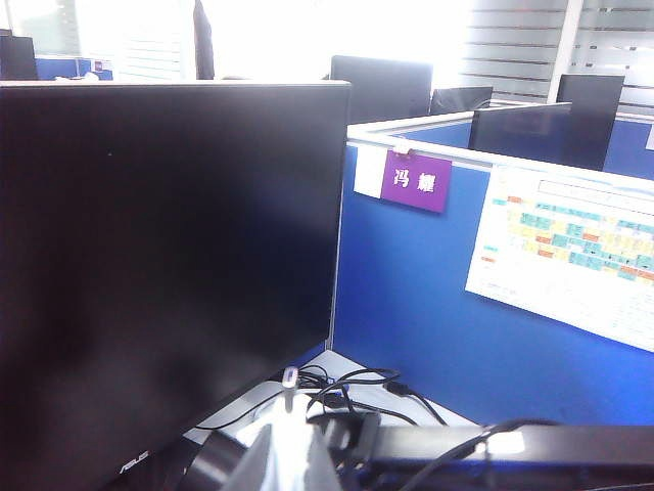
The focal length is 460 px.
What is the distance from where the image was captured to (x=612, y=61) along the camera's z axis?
164.4cm

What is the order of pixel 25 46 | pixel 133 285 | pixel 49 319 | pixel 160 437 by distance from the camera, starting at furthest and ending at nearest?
1. pixel 25 46
2. pixel 160 437
3. pixel 133 285
4. pixel 49 319

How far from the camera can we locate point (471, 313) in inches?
29.96

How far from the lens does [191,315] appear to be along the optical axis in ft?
1.499

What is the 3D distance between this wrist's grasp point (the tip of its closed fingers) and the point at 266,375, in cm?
52.0

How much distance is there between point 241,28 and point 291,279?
8.068ft

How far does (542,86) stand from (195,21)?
181.1 centimetres

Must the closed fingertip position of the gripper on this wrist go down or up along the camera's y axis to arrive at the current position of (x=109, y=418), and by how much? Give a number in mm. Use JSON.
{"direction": "down", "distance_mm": 115}

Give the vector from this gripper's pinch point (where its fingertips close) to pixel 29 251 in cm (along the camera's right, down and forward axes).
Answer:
(-19.9, -3.5, 22.2)

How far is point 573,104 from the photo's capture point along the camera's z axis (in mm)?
1454

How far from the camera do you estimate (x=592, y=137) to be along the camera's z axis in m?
1.509

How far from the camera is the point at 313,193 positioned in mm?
557

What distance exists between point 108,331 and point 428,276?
1.764ft

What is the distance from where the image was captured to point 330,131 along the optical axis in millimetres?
549

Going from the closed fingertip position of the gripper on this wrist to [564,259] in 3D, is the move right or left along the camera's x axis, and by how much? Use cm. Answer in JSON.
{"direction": "right", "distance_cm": 32.8}

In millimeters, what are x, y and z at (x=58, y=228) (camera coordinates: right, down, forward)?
(-196, -13, 330)

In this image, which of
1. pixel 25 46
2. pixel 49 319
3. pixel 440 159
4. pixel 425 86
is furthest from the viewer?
pixel 25 46

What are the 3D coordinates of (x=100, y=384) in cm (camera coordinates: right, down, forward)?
(-20.0, 11.7, 39.6)

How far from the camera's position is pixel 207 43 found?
256.6cm

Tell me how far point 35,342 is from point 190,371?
16.7cm

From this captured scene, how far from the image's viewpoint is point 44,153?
30.8cm

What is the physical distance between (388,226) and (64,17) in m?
3.392

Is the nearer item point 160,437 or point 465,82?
point 160,437

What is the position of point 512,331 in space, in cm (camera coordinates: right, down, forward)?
(27.5, 13.3, 72.5)

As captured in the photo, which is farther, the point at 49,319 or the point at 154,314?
the point at 154,314

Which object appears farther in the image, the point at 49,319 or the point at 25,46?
the point at 25,46

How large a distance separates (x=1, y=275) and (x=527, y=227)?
0.617 m
